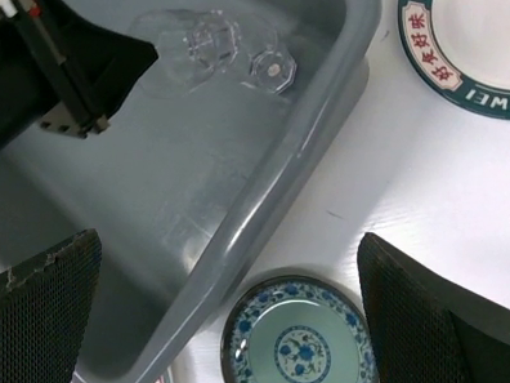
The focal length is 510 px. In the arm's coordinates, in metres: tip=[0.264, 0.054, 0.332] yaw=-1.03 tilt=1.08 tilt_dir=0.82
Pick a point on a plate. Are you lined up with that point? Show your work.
Plate: at (296, 351)
Going straight down, the gripper lands at: (411, 246)
Gap right in the picture ≈ -0.105 m
Gap up in the picture ≈ -0.095 m
Picture right, in the arm's axes = (cos(yaw), sin(yaw)) = (cos(-1.03), sin(-1.03)) = (0.515, -0.857)
Picture up, in the arm's axes = (-sin(yaw), cos(yaw)) = (0.857, 0.515)
Move = gap right × picture right + gap up × picture up = -0.105 × (0.515, -0.857) + (-0.095) × (0.857, 0.515) = (-0.135, 0.041) m
Goal = tip + move = (0.264, 0.054) + (-0.135, 0.041) = (0.129, 0.095) m
Distance to move = √((-0.135)² + 0.041²) = 0.141 m
Lined up (within 0.02 m)? 0.141 ≥ 0.02, so no
